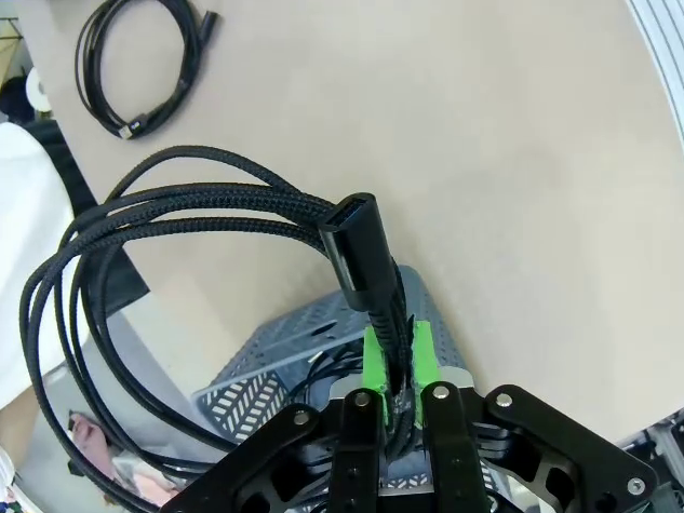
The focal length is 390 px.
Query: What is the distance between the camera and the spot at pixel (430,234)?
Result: 35.3 cm
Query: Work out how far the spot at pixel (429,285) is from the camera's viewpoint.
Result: 37.3 cm
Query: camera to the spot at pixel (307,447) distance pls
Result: 9.5 cm
